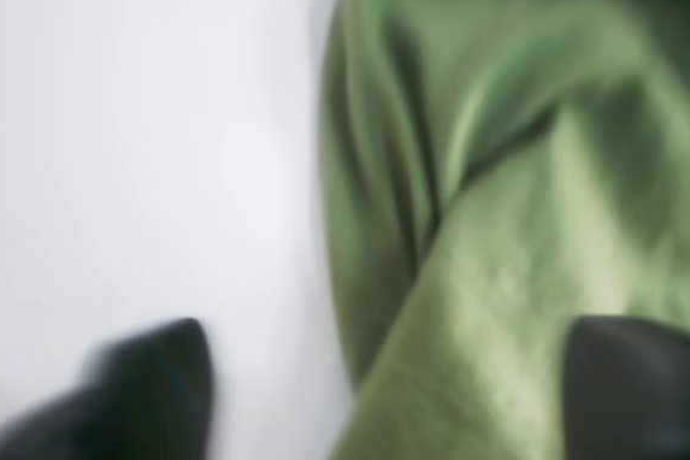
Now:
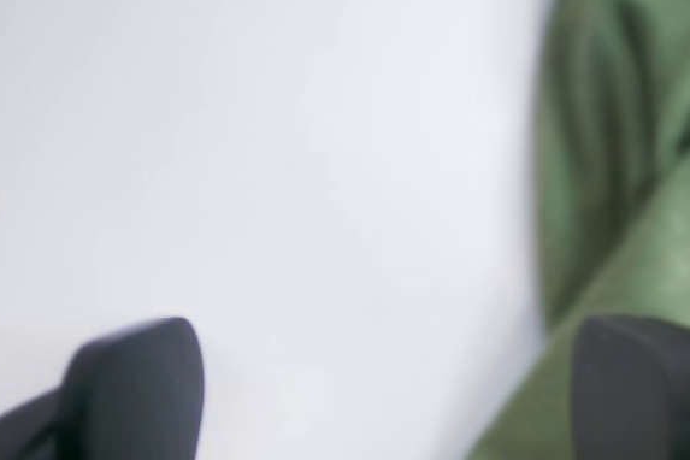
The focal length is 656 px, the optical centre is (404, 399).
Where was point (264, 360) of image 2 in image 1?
hidden
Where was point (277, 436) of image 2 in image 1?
out of view
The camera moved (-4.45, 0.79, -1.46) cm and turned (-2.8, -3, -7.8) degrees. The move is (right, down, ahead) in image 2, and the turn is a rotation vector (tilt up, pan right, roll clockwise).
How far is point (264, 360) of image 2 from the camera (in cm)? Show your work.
Match in image 1: hidden, so can't triangulate
Depth by eye ≈ 18.3 cm
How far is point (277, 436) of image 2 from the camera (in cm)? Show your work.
Match in image 1: out of view, so can't triangulate
Depth by eye ≈ 18.1 cm
